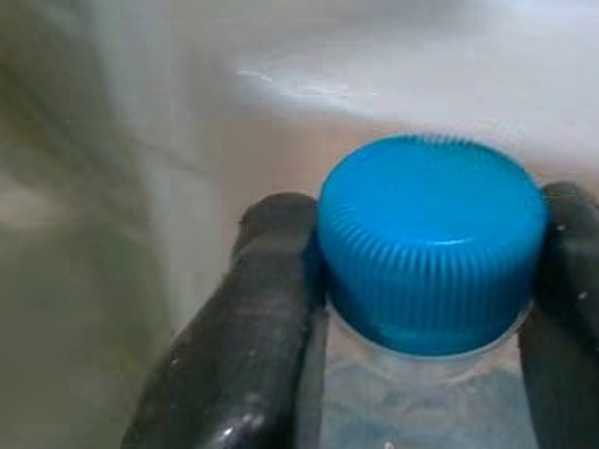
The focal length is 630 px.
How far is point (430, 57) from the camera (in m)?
0.182
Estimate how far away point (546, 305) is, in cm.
8.0
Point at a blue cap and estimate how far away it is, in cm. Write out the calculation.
Pixel: (432, 239)
Edges: (318, 241), (539, 251)
Span in the image = √((539 - 318)² + (251 - 241)²) = 221 px
True span ≈ 2.8 cm
Depth = focal length × true span / span in the image = 630 × 2.8 / 221 = 8.0 cm
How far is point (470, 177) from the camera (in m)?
0.086
